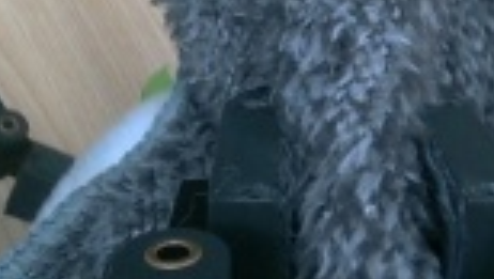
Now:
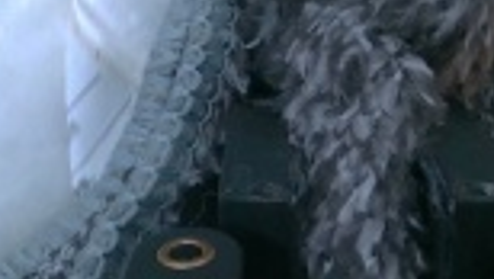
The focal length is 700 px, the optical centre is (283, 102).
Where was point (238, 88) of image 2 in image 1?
moved
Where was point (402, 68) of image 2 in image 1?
moved
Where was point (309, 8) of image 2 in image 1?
moved
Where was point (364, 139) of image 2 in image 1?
moved
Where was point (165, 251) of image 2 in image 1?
on the gripper
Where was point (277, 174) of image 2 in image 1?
on the gripper
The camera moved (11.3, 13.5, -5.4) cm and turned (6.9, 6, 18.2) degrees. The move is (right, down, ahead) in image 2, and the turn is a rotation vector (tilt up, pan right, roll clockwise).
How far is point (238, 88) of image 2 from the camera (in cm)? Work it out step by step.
Same point in image 1: it moved, so can't triangulate
Estimated depth ≈ 9.4 cm
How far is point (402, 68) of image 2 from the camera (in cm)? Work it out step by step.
Same point in image 1: it moved, so can't triangulate
Estimated depth ≈ 8.6 cm
